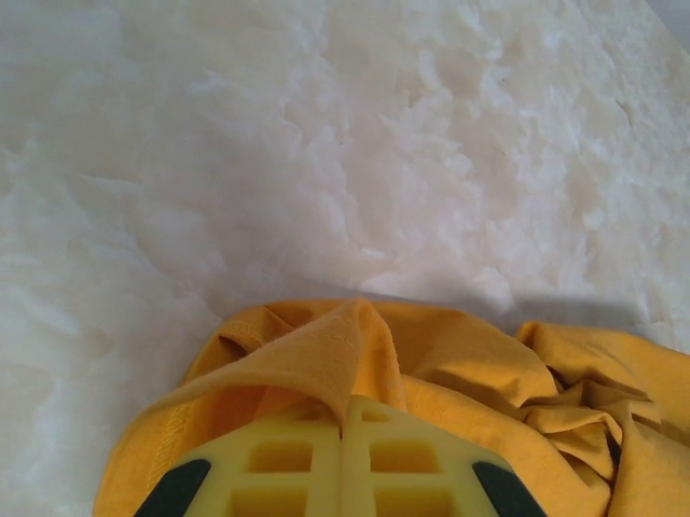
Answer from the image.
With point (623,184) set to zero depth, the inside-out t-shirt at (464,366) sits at -13 centimeters.
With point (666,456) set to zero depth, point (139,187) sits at -4 centimeters.
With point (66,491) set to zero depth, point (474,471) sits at -10 centimeters.
